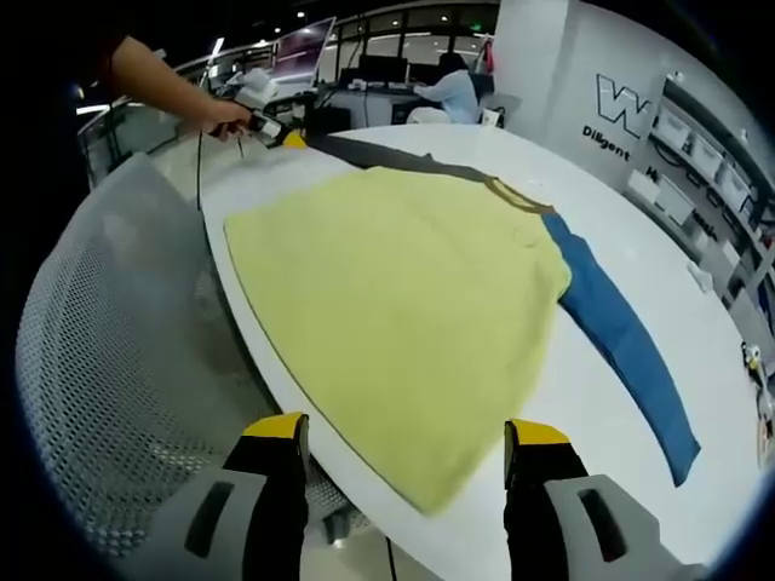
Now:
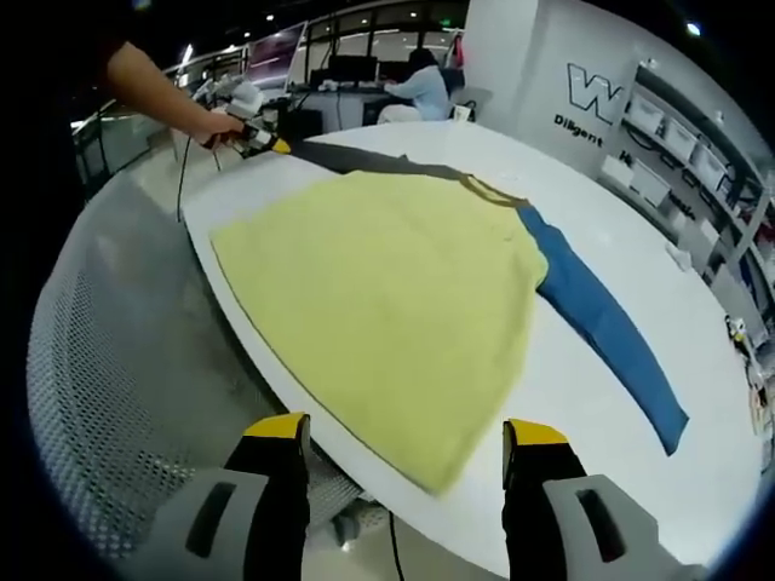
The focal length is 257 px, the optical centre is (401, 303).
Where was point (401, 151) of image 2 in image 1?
[426, 150]
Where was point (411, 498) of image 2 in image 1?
[401, 514]
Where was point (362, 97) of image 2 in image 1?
[391, 98]
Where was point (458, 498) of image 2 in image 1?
[452, 519]
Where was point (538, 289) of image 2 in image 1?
[559, 300]
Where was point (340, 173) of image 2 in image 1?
[361, 168]
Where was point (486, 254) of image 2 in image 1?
[507, 260]
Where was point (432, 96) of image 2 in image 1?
[461, 100]
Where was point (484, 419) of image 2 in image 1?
[490, 435]
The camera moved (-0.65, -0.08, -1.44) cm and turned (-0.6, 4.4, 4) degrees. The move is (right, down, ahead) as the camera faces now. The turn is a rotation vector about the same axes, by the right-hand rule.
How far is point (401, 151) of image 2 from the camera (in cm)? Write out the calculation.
Same point in image 1: (426, 150)
Lens distortion: too large to triangulate
Estimated depth ≈ 50.7 cm
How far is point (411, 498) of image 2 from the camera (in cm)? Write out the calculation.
Same point in image 1: (401, 514)
Lens distortion: too large to triangulate
Estimated depth ≈ 13.2 cm
